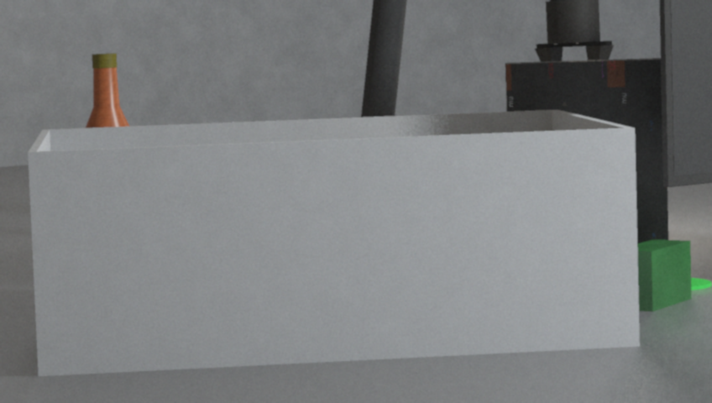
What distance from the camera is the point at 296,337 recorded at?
2.211 meters

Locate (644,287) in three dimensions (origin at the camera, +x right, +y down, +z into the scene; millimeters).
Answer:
(321, 96, 2488)

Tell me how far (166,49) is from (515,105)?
2.675 m

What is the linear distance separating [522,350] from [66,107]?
10.224ft

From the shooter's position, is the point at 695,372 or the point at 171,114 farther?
the point at 171,114

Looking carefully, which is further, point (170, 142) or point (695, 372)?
point (170, 142)

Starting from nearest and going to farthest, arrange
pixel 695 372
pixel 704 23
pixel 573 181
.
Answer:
pixel 695 372 → pixel 573 181 → pixel 704 23

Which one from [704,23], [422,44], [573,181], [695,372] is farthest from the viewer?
[422,44]

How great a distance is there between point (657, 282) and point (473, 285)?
1.145 feet

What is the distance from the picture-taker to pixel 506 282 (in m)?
2.228

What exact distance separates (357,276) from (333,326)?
0.179 ft

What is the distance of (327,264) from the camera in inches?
86.93

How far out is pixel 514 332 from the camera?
2.233 meters

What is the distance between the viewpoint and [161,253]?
2.190 metres

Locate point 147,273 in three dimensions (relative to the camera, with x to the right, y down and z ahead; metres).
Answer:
(-0.205, 0.070, 2.190)

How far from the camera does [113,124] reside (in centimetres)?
271.1

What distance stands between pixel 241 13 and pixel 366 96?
7.914 feet

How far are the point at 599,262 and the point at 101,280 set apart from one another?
495 mm

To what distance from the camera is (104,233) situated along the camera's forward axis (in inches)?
85.93

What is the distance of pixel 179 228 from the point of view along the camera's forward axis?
2190 millimetres

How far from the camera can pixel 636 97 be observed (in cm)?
274.8

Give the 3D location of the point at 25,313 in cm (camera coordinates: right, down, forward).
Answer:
(-39.1, 13.3, 264.3)

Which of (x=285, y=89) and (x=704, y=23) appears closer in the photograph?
(x=704, y=23)
